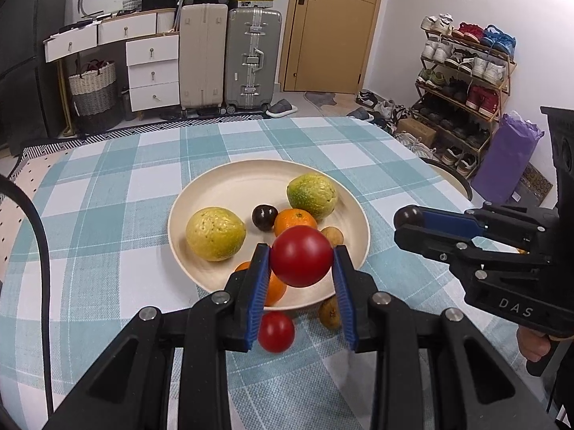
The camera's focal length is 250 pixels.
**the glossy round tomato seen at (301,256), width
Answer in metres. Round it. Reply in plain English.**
A gripper closing on the glossy round tomato seen at (301,256) needs an opening of about 0.03 m.

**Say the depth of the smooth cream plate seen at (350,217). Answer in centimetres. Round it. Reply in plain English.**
Along the camera's viewing axis, the smooth cream plate seen at (350,217) is 30 cm out.

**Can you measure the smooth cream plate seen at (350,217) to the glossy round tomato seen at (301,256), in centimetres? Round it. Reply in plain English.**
A straight line from the smooth cream plate seen at (350,217) to the glossy round tomato seen at (301,256) would be 20 cm long.

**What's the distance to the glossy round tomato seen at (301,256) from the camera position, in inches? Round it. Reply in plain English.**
The camera is separated from the glossy round tomato seen at (301,256) by 4 in.

